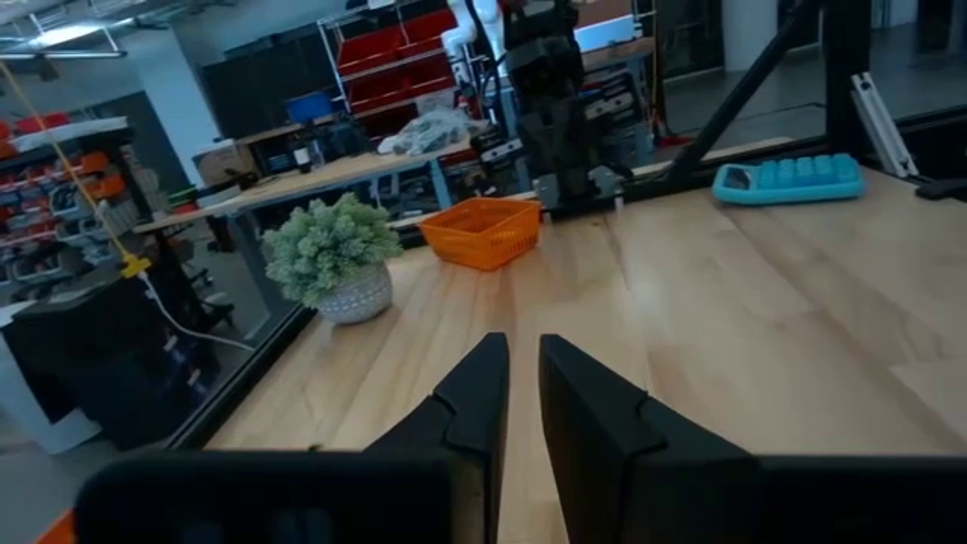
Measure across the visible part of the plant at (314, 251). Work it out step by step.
True size ≈ 14.4 cm
Edge pixels: (273, 277), (383, 209)
Size in pixels = √((383 - 273)² + (277 - 209)²) = 129 px
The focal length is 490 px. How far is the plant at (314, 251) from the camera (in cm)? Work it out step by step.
Depth = focal length · true size / size in pixels = 490 · 14.4 / 129 = 54.7 cm
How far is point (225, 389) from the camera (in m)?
0.48
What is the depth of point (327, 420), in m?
0.41
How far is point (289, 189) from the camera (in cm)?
245.9
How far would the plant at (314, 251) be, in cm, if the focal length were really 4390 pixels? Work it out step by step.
Depth = focal length · true size / size in pixels = 4390 · 14.4 / 129 = 490.0 cm
